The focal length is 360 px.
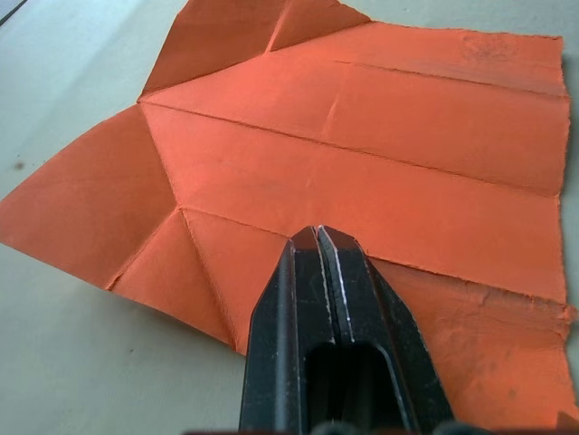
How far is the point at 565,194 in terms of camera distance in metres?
0.101

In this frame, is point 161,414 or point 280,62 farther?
point 280,62

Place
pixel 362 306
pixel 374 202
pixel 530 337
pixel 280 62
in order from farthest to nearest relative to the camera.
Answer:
pixel 280 62 > pixel 374 202 > pixel 530 337 > pixel 362 306

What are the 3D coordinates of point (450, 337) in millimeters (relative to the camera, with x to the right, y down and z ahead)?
(39, 29, 85)

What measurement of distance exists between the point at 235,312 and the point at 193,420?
0.089 ft

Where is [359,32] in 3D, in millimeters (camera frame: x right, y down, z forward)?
(29, -77, 147)

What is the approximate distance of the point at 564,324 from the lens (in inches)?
3.29

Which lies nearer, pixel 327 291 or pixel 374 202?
pixel 327 291

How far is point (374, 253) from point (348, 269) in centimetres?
3.3

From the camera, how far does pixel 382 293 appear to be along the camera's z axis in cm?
6.8

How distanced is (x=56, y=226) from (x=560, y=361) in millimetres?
129

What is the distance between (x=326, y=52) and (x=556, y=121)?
0.278ft

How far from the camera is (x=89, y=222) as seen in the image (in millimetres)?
98

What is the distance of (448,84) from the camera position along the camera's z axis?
126 millimetres

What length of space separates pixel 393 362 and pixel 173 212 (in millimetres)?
78

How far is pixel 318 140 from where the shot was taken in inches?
4.81

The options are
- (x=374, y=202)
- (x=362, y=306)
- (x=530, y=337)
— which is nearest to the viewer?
(x=362, y=306)

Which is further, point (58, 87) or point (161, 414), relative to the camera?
point (58, 87)

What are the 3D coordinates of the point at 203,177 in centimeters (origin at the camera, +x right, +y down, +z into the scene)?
(-2.8, -1.3, 11.7)

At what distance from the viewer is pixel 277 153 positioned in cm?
12.1

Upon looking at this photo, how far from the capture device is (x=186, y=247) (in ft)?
0.333

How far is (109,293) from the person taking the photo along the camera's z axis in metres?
0.099

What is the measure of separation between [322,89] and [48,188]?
0.096m
